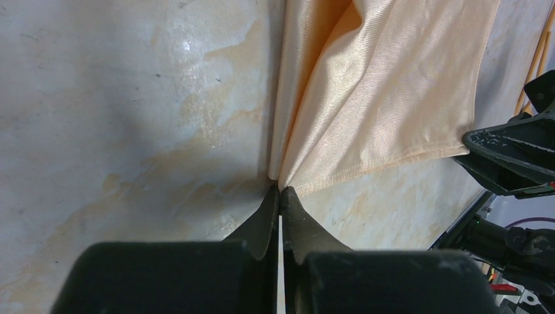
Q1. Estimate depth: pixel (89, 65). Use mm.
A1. 84

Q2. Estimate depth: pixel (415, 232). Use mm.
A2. 335

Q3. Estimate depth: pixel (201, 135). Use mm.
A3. 115

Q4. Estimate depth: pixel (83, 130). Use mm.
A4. 88

